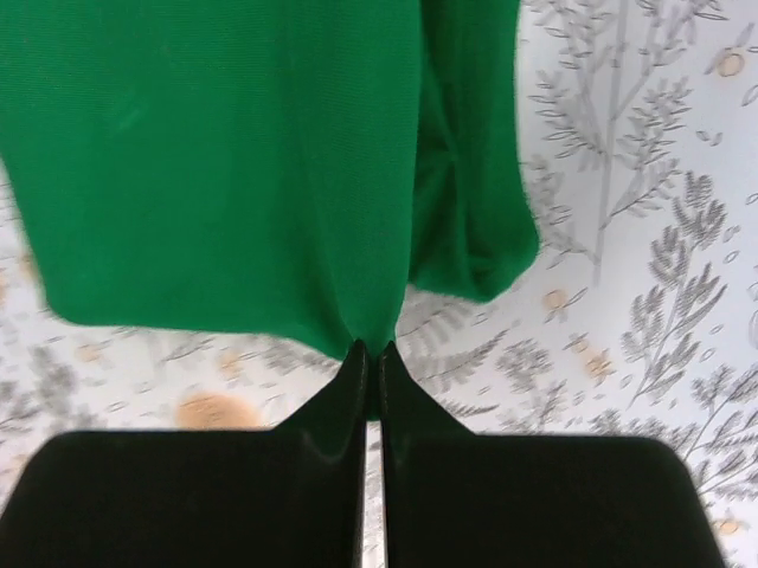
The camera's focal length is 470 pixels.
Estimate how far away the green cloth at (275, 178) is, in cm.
19.9
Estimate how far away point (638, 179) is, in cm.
18.4
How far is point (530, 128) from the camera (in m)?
0.181
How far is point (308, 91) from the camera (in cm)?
15.2
